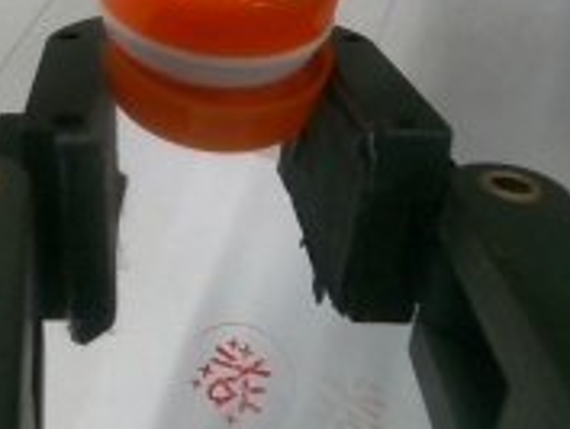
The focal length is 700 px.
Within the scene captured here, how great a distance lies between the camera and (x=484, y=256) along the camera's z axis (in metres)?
0.07

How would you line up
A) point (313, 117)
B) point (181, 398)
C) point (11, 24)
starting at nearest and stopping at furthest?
point (313, 117), point (181, 398), point (11, 24)

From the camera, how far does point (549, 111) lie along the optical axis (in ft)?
0.62

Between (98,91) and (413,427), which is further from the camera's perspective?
(413,427)

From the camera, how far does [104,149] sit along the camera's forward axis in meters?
0.07

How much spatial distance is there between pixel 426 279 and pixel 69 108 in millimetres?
46

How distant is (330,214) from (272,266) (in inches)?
2.88

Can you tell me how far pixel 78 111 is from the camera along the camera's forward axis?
0.08m

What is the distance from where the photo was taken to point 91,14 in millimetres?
190

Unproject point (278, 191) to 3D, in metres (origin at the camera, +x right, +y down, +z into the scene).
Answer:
(-0.002, -0.006, 0.171)

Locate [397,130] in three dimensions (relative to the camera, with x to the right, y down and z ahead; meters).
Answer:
(0.012, -0.009, 0.080)

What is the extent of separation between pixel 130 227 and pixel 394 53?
86 millimetres

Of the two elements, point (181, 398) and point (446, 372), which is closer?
point (446, 372)

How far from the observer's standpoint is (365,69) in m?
0.09

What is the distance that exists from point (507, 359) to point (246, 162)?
11.4 cm

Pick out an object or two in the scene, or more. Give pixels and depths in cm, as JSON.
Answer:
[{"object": "orange stamp", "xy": [214, 24], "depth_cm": 6.9}]

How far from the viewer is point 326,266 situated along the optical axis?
0.09 meters

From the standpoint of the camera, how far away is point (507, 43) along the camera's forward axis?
0.654ft
